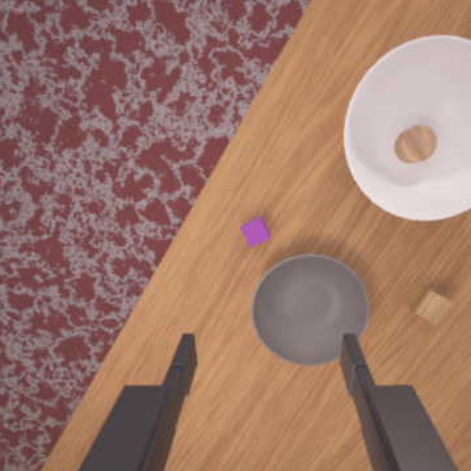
Prompt: lateral delta fingertips to the block at [428, 305]
Response: Right: 213 millimetres

Prompt: Tell me the along-axis distance from the gripper's tips to the bowl at [308, 308].
Response: ~260 millimetres

Prompt: Find the offset of the cylinder at [416, 144] from the fingertip point, expressed in the gripper frame.
Response: Right: 187 millimetres, up: 71 millimetres, forward: 284 millimetres

